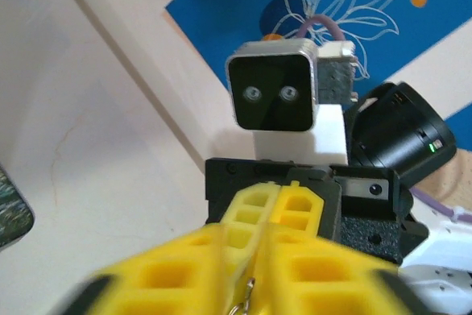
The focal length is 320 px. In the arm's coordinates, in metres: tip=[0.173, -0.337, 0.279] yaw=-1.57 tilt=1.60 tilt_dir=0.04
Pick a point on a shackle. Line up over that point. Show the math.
Shackle: pixel (246, 300)
Where the gripper would land: below the picture
Error right in the picture ≈ 0.015 m
Error up in the picture ≈ -0.004 m
Picture right, in the arm's axes = (cos(yaw), sin(yaw)) = (cos(-1.57), sin(-1.57)) = (0.001, -1.000)
Picture up, in the arm's axes = (-sin(yaw), cos(yaw)) = (1.000, 0.001)
Move = error right * picture right + error up * picture up = 0.015 * (0.001, -1.000) + (-0.004) * (1.000, 0.001) = (-0.004, -0.015) m
New position = tip + move = (0.173, -0.337) + (-0.004, -0.015) = (0.169, -0.352) m
Distance to move = sqrt((-0.004)^2 + (-0.015)^2) = 0.016 m
Lined up to begin with (within 0.02 m)? 0.016 < 0.02, so yes
